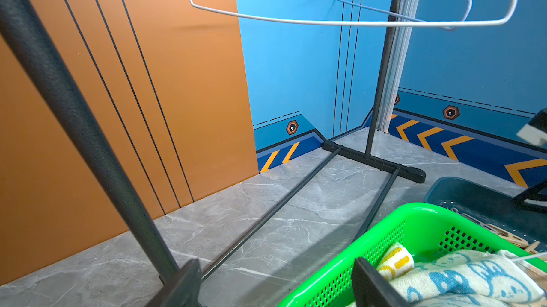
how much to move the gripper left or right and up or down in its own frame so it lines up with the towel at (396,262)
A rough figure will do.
Right 186 millimetres / down 195 millimetres
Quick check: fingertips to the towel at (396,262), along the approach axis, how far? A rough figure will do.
About 148 millimetres
